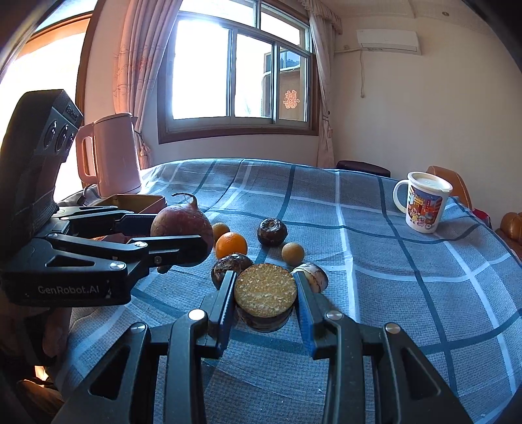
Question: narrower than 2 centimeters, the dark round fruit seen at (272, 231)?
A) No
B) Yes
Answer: A

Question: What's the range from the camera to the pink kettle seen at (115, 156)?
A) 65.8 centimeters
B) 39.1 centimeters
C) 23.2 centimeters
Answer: B

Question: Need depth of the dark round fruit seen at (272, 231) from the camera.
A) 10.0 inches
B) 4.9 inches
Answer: A

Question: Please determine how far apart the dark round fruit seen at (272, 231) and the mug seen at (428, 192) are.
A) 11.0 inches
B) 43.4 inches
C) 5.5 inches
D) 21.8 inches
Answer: A

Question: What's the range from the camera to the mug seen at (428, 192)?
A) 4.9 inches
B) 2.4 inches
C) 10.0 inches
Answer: C

